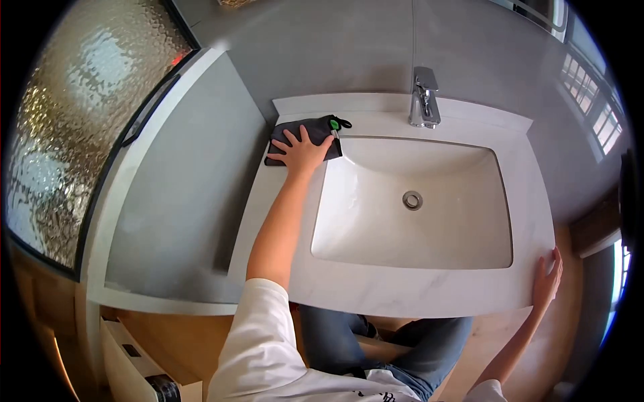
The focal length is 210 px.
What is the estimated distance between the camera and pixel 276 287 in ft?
0.874

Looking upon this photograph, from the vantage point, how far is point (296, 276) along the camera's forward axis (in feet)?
1.202

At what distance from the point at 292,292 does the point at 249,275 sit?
0.103 metres

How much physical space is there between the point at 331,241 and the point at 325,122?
300 mm

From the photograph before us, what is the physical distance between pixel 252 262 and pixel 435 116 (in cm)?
41.2

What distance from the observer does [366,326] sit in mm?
707

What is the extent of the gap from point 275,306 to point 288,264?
95 millimetres

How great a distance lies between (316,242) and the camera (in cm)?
41.3

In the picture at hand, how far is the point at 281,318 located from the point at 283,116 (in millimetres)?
524

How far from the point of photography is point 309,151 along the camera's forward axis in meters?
0.451

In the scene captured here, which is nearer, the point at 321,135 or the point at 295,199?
the point at 295,199

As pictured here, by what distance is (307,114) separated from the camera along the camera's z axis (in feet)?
1.763

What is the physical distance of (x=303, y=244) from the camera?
39.6 centimetres

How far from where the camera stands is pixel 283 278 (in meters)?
0.308

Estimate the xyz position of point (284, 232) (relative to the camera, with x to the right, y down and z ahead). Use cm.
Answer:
(-6.2, 5.7, 34.8)

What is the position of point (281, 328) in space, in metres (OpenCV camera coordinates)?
(-0.051, 0.167, 0.226)

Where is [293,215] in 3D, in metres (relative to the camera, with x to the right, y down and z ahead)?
(-0.049, 0.029, 0.369)

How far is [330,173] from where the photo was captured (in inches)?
18.73

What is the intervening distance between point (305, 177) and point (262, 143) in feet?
0.723
